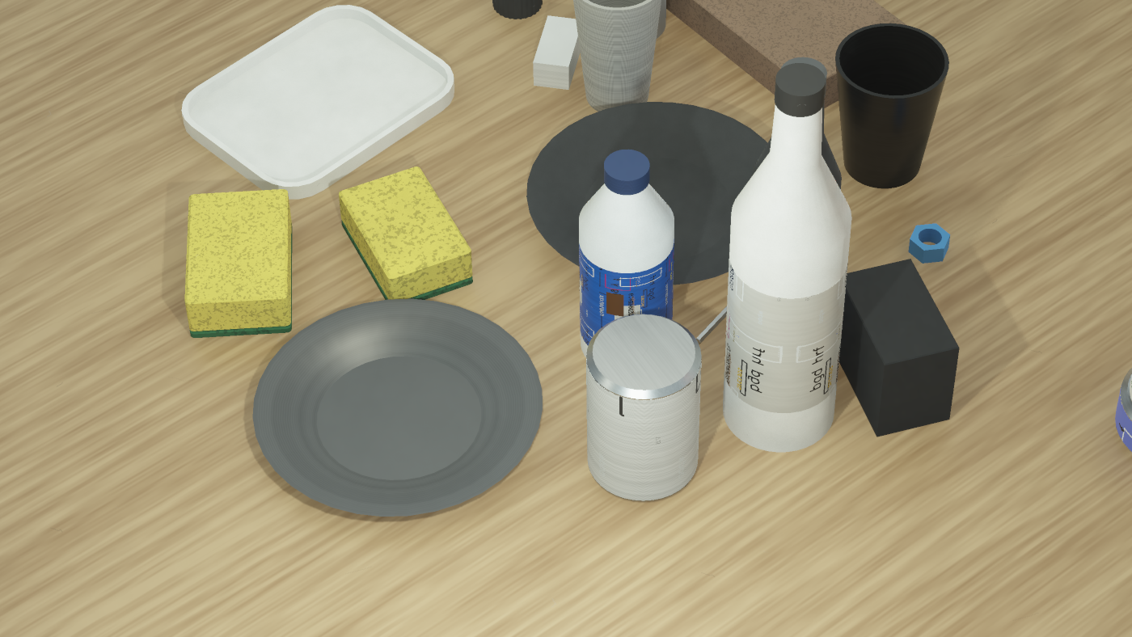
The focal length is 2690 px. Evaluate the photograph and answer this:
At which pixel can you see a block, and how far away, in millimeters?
(556,53), 2056 millimeters

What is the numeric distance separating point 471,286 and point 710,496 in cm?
25.4

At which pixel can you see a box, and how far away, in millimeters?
(897,348), 1775 millimeters

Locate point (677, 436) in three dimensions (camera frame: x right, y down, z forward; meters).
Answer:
(0.072, 0.077, 1.741)

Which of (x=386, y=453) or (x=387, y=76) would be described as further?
(x=387, y=76)

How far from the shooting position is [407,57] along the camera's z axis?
82.12 inches

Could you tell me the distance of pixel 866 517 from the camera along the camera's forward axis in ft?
5.812

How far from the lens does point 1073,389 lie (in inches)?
72.69

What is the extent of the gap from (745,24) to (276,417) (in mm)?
506

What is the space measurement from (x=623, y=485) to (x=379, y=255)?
26.1cm

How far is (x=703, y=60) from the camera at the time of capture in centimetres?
208.4

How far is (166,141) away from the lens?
2029mm

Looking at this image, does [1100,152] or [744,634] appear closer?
[744,634]

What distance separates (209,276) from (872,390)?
1.529 feet

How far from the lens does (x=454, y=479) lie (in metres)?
1.784

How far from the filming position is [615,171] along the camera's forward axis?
69.07 inches

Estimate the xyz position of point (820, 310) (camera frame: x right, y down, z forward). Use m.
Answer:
(0.162, -0.005, 1.717)

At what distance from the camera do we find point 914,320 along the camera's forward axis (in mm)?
1792
